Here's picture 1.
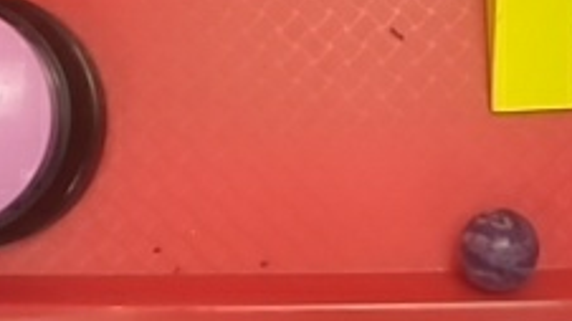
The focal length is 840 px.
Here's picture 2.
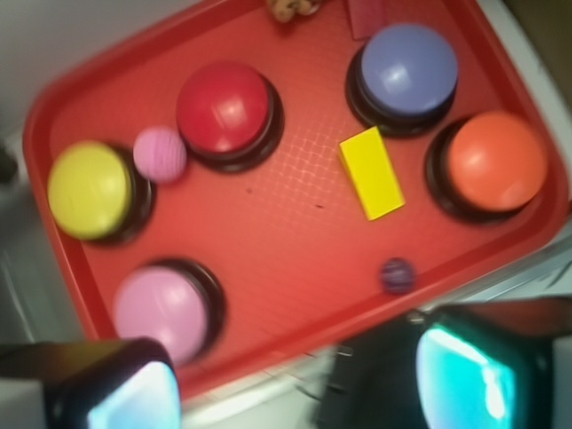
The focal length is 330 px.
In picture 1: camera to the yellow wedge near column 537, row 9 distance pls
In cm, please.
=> The distance from the camera to the yellow wedge near column 537, row 9 is 27.6 cm.
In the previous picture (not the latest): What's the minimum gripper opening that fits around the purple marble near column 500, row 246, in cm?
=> Edge to edge, the purple marble near column 500, row 246 spans 2.5 cm.
